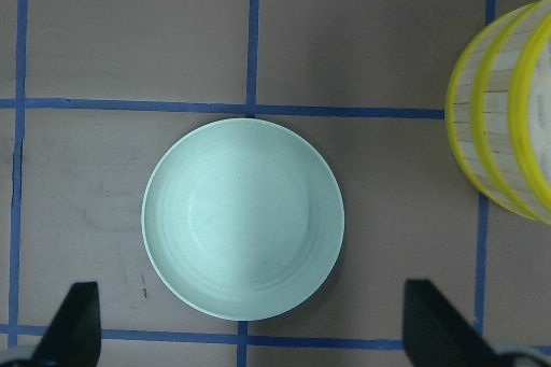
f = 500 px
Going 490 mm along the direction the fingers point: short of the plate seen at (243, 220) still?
Nope
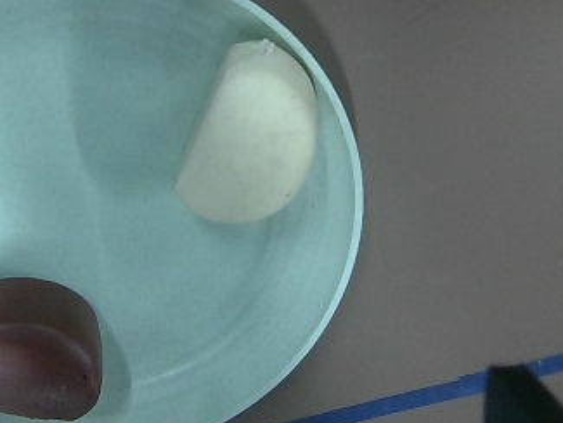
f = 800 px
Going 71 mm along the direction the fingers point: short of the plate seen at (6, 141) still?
Yep
